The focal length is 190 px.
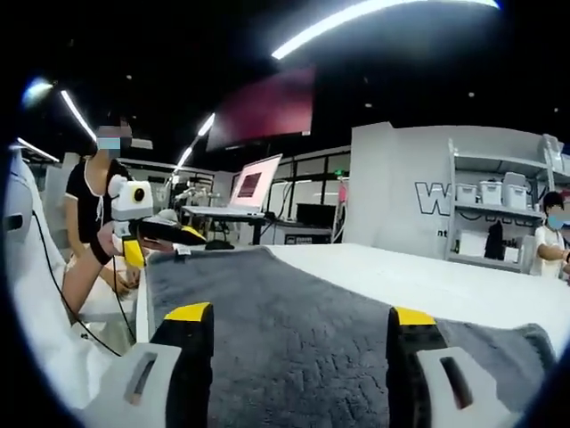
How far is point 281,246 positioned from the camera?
0.81m

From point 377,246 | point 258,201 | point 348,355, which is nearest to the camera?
point 348,355

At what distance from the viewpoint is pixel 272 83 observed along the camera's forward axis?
0.67 m

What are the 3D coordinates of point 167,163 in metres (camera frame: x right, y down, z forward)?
(-4.563, -2.102, 5.390)

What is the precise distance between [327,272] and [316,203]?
3831 millimetres

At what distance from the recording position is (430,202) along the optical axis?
202.8cm

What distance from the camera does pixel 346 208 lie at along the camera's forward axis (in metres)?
2.84

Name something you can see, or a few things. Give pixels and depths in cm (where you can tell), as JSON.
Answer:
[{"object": "table", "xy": [463, 285]}, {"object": "towel", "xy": [285, 285], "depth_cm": 33.7}, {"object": "laptop", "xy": [254, 187], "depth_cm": 77.1}]

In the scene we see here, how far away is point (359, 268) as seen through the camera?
538 mm

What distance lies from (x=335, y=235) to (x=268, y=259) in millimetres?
2464

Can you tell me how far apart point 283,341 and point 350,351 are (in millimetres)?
69

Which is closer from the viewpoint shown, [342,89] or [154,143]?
[342,89]

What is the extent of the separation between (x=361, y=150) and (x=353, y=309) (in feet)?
9.80

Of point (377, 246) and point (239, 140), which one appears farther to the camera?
point (377, 246)

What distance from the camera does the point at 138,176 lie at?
456.2cm

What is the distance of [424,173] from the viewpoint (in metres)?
2.10

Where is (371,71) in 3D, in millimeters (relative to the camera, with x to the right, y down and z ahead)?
(919, -1802, 1573)

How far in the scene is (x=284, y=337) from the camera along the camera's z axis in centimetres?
17.2
